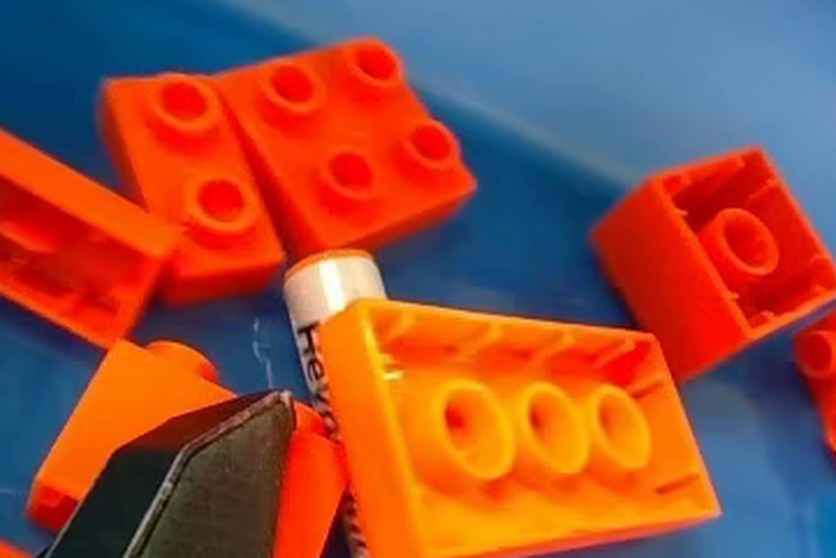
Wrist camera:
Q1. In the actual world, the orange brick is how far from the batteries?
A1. 3.2 cm

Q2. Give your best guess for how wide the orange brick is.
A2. 3.1 cm

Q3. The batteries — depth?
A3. 12.5 cm

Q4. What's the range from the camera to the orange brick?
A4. 11.7 cm

